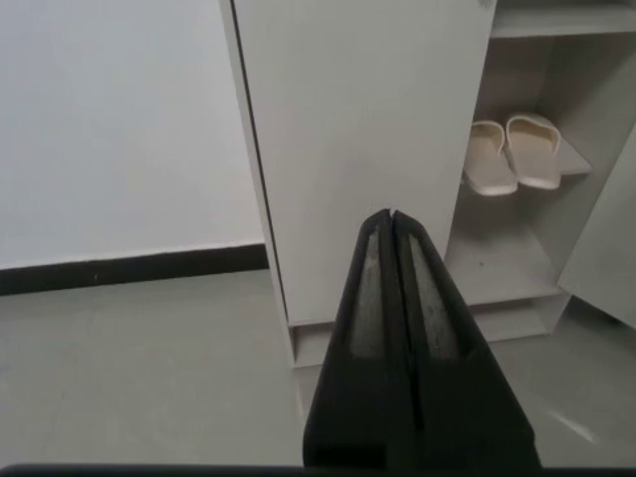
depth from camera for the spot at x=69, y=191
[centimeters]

93.3 cm or so.

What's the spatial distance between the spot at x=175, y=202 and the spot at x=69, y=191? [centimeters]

It's about 20.2 cm.

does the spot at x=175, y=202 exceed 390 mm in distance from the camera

yep

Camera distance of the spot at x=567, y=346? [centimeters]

About 92.0 cm.

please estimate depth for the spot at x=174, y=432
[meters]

Its depth is about 0.837 m.

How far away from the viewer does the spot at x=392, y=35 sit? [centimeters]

Estimated at 45.5 cm.

